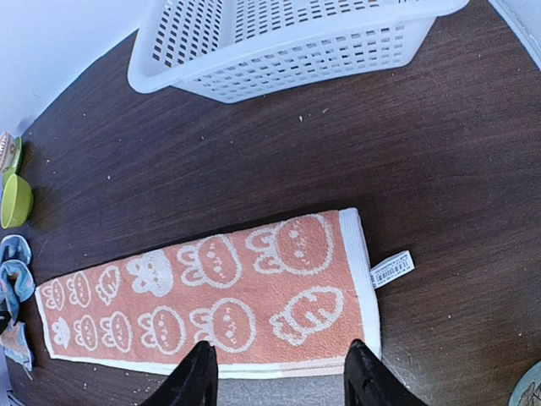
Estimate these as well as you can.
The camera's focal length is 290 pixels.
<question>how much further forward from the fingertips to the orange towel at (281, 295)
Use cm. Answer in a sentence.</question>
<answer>Projected onto the approach axis, the distance from the fingertips to the orange towel at (281, 295) comes to 10.8 cm.</answer>
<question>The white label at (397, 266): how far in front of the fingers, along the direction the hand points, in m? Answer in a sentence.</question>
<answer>Projected onto the approach axis, the distance from the fingertips to the white label at (397, 266) comes to 0.093 m.</answer>
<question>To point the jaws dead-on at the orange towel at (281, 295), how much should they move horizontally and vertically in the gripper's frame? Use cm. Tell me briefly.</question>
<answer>Move 0.3 cm right and 6.9 cm down.</answer>
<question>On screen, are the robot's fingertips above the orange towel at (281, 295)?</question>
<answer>No.</answer>
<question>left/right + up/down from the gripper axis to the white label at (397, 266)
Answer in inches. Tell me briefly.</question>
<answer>Move 3.4 in right and 1.2 in down.</answer>
